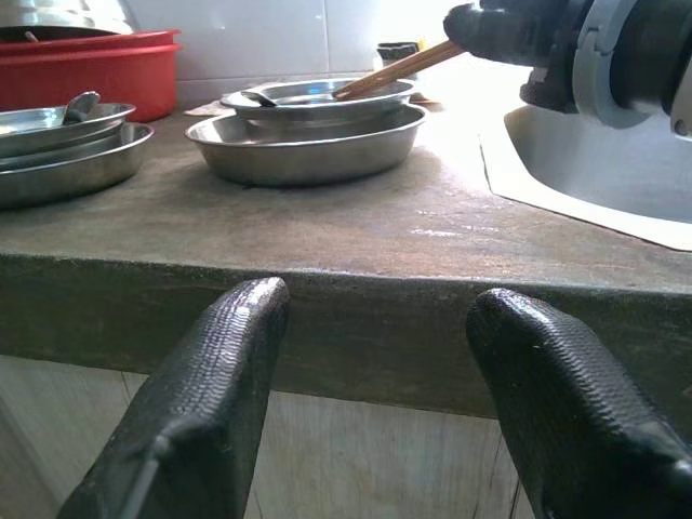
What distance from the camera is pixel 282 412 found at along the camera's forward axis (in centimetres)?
27.7

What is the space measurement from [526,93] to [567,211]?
2.80 inches

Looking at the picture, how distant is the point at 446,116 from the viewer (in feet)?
1.67

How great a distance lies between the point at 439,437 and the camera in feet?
0.84

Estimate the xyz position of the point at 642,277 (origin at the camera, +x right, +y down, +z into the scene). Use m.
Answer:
(0.115, 0.007, 0.173)

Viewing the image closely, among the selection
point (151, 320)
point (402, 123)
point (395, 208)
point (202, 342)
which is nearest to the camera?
point (202, 342)

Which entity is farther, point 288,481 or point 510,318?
point 288,481

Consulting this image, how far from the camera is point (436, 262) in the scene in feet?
0.64

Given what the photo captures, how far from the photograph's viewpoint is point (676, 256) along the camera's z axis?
0.18 meters

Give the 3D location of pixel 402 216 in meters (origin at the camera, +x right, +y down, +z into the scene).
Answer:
(0.028, -0.023, 0.245)

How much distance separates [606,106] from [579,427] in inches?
5.69

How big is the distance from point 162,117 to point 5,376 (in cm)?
42.5

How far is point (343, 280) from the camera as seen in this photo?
0.627 ft

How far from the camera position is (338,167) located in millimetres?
287

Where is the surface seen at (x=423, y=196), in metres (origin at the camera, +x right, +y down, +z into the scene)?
(0.044, -0.039, 0.272)

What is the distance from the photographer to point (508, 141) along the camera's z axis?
0.39 meters

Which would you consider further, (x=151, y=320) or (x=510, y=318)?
(x=151, y=320)

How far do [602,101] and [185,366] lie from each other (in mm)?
170

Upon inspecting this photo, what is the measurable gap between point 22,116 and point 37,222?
163 millimetres

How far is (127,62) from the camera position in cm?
53.9

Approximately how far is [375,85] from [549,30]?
17.7 centimetres

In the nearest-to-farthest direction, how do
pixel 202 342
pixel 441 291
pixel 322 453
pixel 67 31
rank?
pixel 202 342, pixel 441 291, pixel 322 453, pixel 67 31

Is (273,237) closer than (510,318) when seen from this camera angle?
No
